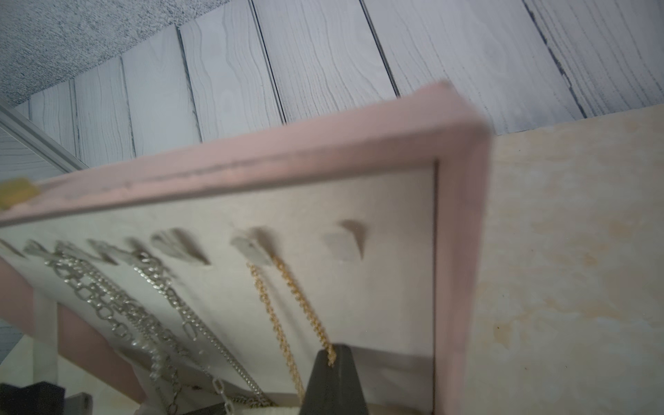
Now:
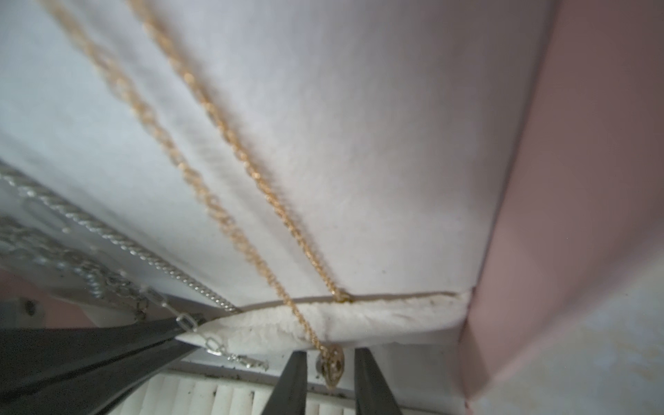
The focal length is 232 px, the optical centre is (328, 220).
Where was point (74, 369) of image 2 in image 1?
moved
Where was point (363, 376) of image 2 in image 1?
on the gripper
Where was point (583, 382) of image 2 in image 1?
out of view
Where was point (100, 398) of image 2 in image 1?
out of view
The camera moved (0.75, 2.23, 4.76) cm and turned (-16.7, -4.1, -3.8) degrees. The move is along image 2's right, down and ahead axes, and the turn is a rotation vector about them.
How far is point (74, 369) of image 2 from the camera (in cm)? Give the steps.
In image 1: it moved, so can't triangulate
Estimated depth ~ 7.7 cm
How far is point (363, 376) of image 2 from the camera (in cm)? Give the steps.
In image 1: it moves with the camera, so can't triangulate
Estimated depth ~ 7.7 cm
